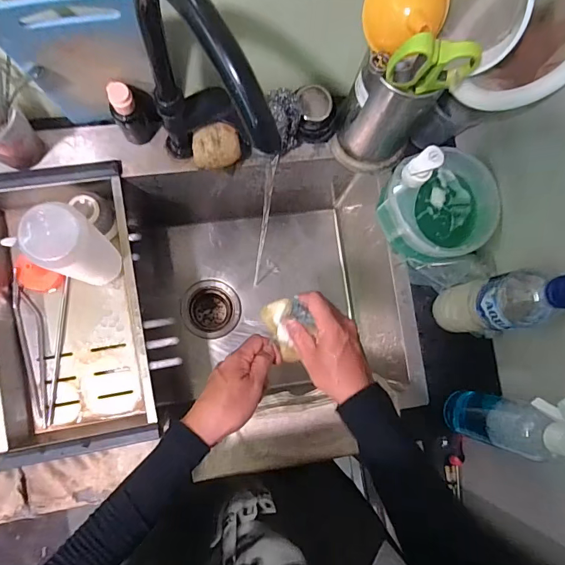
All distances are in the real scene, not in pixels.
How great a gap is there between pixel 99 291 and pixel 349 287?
0.43m

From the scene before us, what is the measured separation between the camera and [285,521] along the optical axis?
0.35 metres

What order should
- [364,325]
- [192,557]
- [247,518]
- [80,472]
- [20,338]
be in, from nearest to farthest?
[192,557], [247,518], [80,472], [20,338], [364,325]

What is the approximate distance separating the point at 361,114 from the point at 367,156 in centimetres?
6.7

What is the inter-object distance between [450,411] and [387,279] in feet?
0.68

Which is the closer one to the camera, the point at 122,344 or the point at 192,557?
the point at 192,557

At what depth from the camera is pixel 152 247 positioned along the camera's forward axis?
0.92m

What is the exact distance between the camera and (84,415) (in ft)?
1.82

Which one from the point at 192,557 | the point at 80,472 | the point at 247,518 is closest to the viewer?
the point at 192,557

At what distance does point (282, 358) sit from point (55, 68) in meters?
0.40

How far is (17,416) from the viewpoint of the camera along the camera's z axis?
526 mm

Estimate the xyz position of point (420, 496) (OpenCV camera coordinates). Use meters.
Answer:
(0.221, 0.344, 0.611)

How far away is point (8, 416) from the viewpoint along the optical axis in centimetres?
51.0

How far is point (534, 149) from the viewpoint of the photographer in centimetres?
47.1

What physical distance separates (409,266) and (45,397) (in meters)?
0.55

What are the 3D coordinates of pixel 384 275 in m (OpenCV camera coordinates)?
(0.153, -0.007, 0.607)

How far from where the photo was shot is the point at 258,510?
37.1cm

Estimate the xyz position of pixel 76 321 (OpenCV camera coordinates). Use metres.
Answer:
(-0.296, 0.058, 0.577)

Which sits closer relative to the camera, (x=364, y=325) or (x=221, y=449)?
(x=221, y=449)

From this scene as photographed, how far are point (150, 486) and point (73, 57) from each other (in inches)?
17.46

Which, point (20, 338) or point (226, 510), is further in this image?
point (20, 338)

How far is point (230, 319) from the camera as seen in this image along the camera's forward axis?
76.2 centimetres

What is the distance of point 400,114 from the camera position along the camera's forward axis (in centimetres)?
50.1
